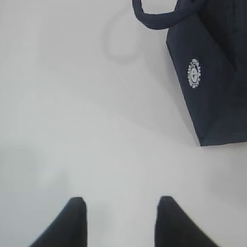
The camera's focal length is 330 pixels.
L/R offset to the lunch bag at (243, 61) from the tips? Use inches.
right by 4.5in
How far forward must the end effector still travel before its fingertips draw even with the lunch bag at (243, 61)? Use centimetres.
21.3cm
